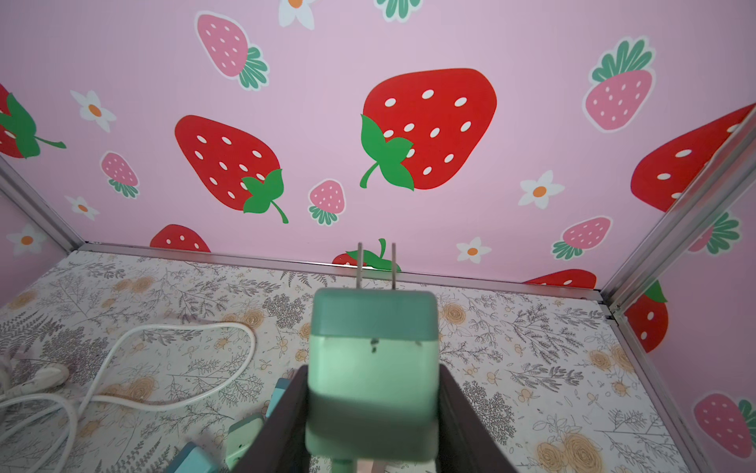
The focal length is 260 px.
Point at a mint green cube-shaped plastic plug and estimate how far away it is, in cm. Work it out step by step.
Position in the image: (374, 337)
Edges: (308, 373), (438, 376)
Apparent span = sqrt((438 - 308)^2 + (376 - 373)^2) = 130 px
Actual span ≈ 3.9 cm
Depth = focal length * actual span / apparent span = 260 * 3.9 / 130 = 7.8 cm
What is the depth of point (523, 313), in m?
0.472
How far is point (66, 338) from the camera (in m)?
0.454
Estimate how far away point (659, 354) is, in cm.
42.5
